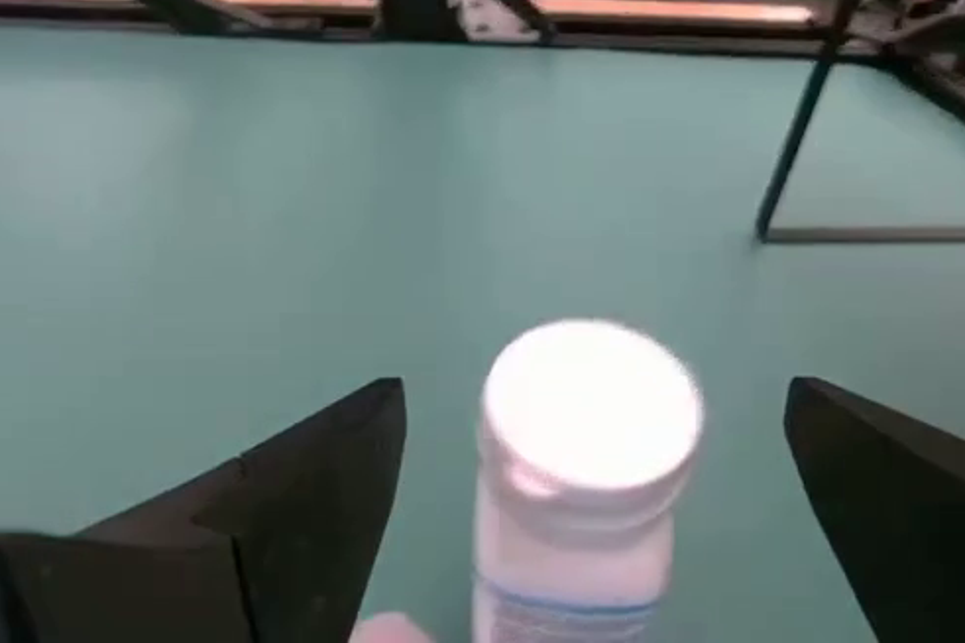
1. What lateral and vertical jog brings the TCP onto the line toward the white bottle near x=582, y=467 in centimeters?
left: 0.2 centimetres and down: 0.8 centimetres
